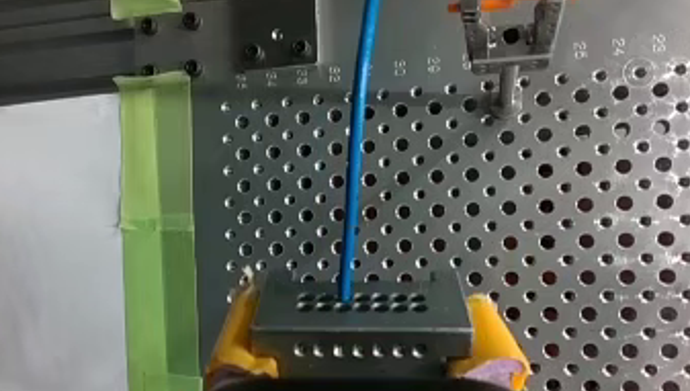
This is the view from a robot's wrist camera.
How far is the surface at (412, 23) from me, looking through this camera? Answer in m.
Somewhere near 0.367 m.
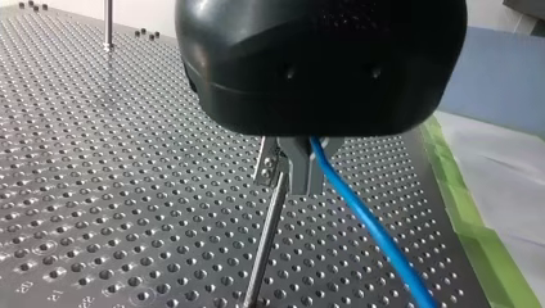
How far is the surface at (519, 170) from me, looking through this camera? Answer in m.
Somewhere near 0.625 m.
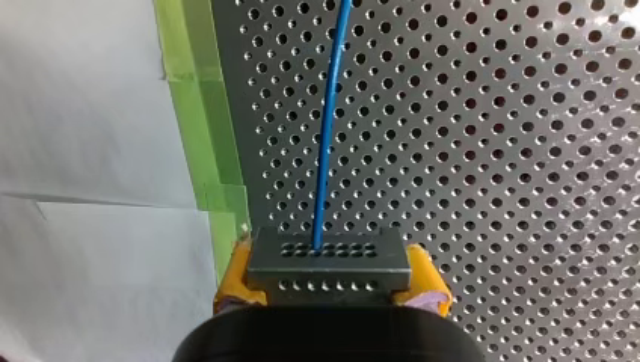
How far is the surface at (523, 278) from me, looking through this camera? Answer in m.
Somewhere near 0.382 m.
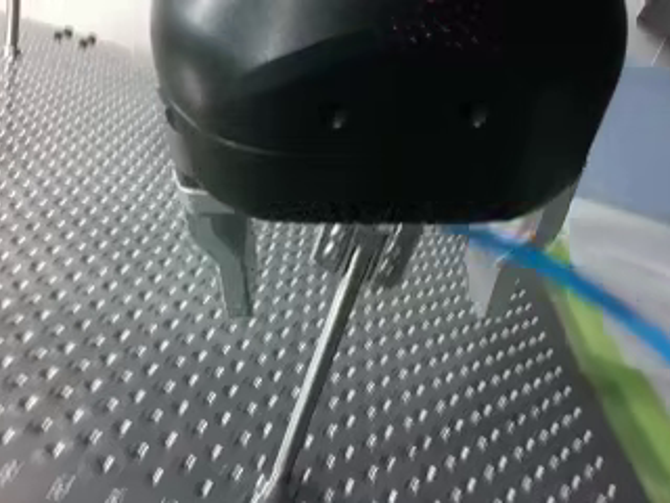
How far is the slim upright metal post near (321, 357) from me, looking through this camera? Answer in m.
Somewhere near 0.232 m.
